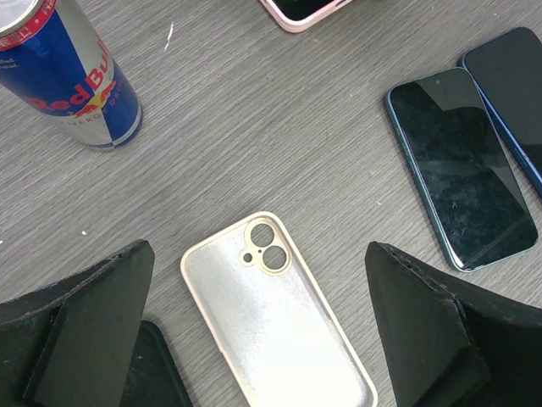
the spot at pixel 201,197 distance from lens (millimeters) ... 262
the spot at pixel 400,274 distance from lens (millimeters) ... 114
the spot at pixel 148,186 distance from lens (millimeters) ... 261
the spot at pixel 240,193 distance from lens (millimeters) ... 264
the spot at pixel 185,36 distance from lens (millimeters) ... 283
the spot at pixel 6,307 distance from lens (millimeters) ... 82
